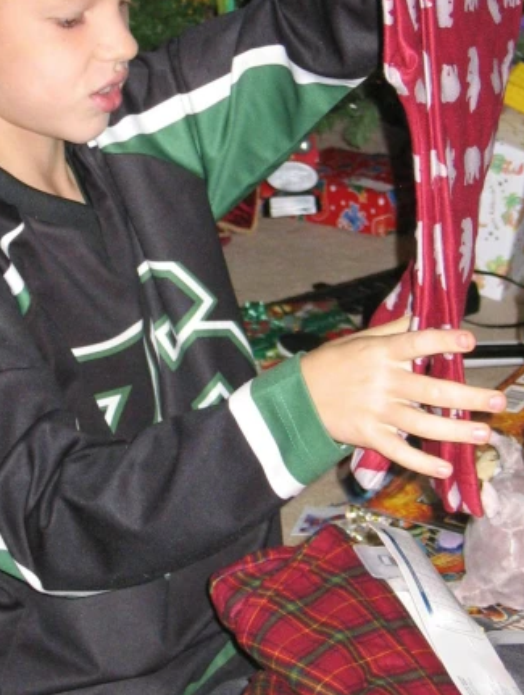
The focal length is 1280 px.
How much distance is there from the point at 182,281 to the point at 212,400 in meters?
0.11

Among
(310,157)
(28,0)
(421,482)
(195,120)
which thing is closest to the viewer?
(28,0)

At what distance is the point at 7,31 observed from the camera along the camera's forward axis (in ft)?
3.15

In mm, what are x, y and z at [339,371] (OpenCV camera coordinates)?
(47, 15, 785)

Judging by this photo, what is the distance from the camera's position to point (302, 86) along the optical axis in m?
1.12

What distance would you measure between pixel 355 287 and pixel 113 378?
96cm

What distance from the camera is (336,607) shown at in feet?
3.33

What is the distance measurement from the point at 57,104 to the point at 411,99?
0.91 ft

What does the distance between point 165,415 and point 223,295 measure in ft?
0.41

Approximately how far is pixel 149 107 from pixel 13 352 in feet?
1.05

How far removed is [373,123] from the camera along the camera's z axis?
2108 millimetres

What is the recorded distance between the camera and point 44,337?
1.00 meters

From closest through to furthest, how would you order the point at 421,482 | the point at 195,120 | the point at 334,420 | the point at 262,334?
the point at 334,420 < the point at 195,120 < the point at 421,482 < the point at 262,334

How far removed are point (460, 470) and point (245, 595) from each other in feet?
0.64

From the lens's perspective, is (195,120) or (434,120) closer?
(434,120)

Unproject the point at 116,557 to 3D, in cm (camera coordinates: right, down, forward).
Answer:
(-10, 14, 85)

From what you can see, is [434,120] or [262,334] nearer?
[434,120]

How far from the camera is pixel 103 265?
1.08 meters

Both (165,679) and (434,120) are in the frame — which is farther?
(165,679)

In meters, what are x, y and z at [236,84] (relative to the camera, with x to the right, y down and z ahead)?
(-0.02, -0.23, 1.13)

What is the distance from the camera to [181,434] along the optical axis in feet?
2.72

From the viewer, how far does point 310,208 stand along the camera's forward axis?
2.33 m

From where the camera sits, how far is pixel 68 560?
854 millimetres
